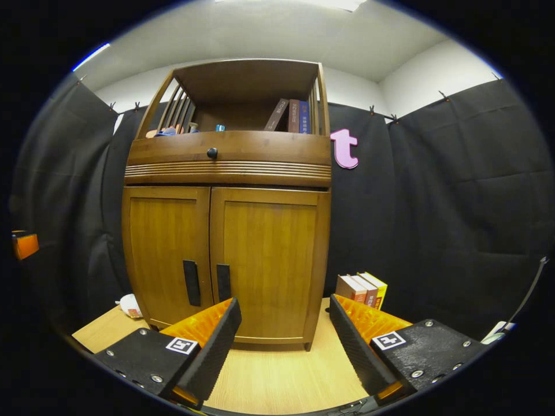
How far back from the lens is pixel (349, 178)? Give it in millimeters.
1001 mm
How far back from the lens is pixel (166, 273)? Give it in millimeters.
416 mm
How far back from the lens is pixel (206, 208)? Give it in millimeters.
419 mm
How far back from the lens is pixel (221, 138)? Give it in millimeters.
417 mm
How far back from the lens is pixel (354, 260)? Give it in millimeters.
958 mm
How far back from the lens is pixel (230, 281)? Give it in millimeters.
419 mm
